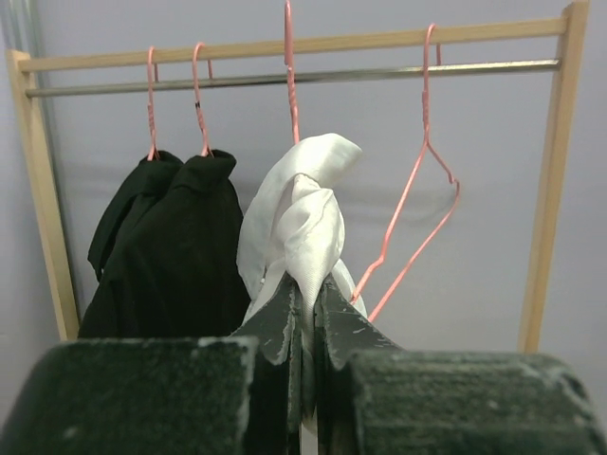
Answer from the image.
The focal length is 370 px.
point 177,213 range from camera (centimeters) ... 29.5
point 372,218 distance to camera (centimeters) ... 57.2
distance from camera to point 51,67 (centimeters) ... 42.6
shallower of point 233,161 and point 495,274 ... point 233,161
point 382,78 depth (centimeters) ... 36.1
